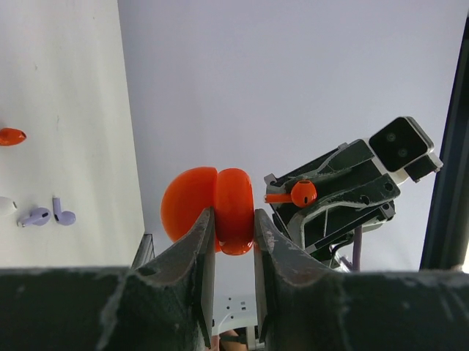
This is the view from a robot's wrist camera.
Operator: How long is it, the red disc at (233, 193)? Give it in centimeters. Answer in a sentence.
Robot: A ruler laid along the red disc at (233, 193) would read about 4.3 centimetres.
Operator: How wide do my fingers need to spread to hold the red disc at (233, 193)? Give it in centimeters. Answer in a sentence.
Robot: To grasp the red disc at (233, 193), the gripper must open about 1.9 centimetres.
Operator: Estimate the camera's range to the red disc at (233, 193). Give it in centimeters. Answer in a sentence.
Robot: The red disc at (233, 193) sits 13.7 centimetres from the camera.
